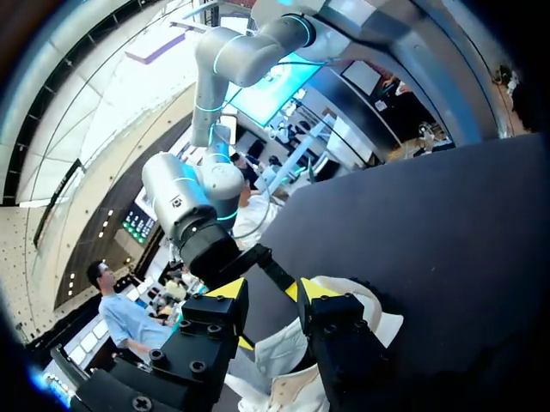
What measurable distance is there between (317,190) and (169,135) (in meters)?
5.93

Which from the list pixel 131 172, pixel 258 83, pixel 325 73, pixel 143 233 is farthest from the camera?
pixel 143 233

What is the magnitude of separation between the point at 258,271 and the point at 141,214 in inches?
255.84

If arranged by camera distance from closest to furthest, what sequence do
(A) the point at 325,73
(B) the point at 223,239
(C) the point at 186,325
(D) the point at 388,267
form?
(C) the point at 186,325, (B) the point at 223,239, (D) the point at 388,267, (A) the point at 325,73

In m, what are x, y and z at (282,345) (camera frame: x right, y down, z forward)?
(0.011, 0.158, 0.170)

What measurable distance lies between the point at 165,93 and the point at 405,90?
5400 millimetres

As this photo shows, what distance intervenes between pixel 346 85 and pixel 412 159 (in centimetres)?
168.6

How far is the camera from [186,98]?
4355mm

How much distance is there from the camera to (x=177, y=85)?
3726 mm

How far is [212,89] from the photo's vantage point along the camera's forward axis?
40.4 cm

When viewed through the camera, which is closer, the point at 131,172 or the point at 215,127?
the point at 215,127

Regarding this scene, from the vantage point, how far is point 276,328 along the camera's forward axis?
33.8 cm

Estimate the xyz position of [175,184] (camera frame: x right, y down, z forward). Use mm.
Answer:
(-162, -44, 269)

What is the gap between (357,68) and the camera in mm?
1311

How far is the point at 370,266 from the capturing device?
25.5 centimetres

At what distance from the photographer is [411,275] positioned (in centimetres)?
17.6

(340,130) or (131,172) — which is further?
(131,172)

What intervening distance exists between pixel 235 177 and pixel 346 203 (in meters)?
0.29

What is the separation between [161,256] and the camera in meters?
6.05

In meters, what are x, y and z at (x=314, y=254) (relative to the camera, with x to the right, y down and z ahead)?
(0.103, 0.109, 0.432)

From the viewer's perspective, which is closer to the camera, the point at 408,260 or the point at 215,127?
the point at 408,260

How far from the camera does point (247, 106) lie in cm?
125.9

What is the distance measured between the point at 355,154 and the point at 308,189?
1.25 metres
